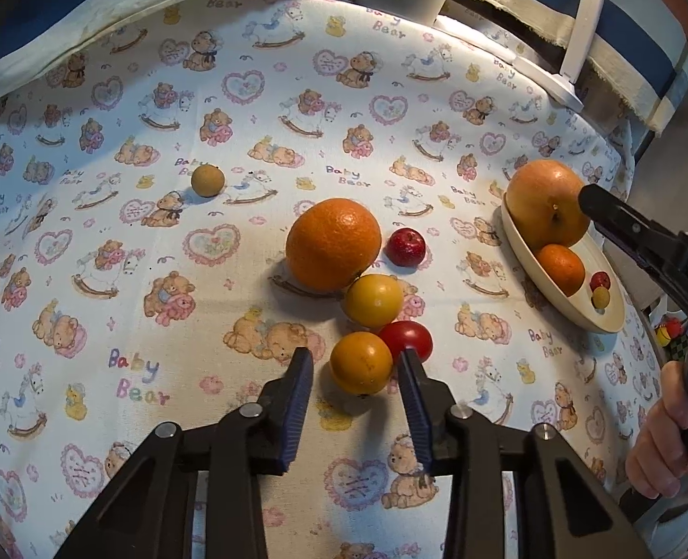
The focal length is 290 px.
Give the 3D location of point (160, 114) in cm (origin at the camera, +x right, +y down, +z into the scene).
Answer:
(-16.2, -14.4, 18.6)

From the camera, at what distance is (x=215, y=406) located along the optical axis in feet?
0.362

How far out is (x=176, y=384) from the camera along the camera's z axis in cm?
11.1

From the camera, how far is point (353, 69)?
19.7cm

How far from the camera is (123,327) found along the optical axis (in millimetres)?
117

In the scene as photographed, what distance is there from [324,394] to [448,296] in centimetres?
10.5

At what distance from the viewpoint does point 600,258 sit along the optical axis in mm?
262

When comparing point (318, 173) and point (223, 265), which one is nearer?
point (223, 265)

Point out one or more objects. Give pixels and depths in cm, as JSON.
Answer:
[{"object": "yellow fruit", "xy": [374, 300], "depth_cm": 13.8}, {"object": "small brown fruit", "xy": [208, 180], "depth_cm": 17.3}, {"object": "red tomato", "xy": [407, 339], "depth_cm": 13.4}, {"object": "bear-print cloth", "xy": [117, 248], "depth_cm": 14.2}, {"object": "small orange fruit", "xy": [361, 362], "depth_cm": 11.6}, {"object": "small red fruit", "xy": [405, 246], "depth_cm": 17.8}]

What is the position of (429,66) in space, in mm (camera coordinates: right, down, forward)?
(73, -186, 195)

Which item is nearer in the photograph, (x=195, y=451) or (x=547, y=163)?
(x=195, y=451)

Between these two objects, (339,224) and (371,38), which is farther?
(371,38)

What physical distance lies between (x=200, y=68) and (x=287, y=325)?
0.706 feet

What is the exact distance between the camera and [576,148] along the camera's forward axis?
10.85 inches

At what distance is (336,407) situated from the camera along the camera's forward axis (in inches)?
4.90

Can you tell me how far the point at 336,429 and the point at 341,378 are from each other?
0.084 ft

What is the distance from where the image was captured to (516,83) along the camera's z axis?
207 millimetres

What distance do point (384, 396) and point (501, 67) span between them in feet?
0.995
